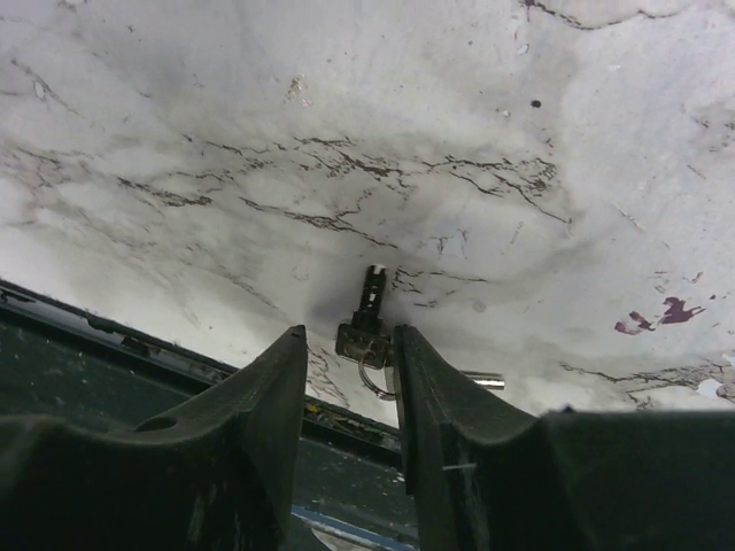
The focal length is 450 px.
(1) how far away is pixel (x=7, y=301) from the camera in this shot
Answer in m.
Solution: 0.193
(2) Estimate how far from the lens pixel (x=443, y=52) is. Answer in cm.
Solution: 10.0
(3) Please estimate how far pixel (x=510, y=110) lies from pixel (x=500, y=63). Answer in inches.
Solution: 0.4
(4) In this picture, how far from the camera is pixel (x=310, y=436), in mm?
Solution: 201
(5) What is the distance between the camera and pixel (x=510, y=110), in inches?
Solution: 4.1
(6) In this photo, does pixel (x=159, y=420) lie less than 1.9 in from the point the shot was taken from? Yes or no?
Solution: No
